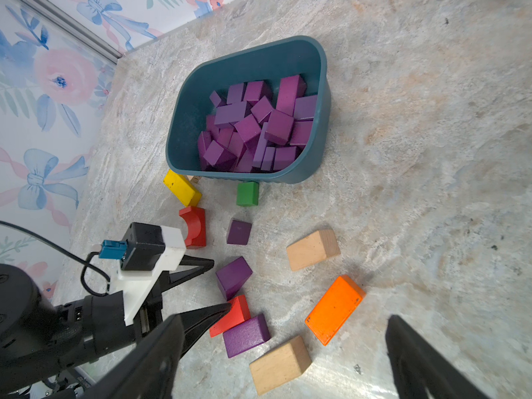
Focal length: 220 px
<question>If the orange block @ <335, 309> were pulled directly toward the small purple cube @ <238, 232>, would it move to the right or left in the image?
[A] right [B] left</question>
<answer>B</answer>
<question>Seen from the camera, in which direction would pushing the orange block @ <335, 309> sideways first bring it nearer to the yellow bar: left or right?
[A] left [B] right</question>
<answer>A</answer>
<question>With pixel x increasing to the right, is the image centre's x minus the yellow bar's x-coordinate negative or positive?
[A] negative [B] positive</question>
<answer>B</answer>
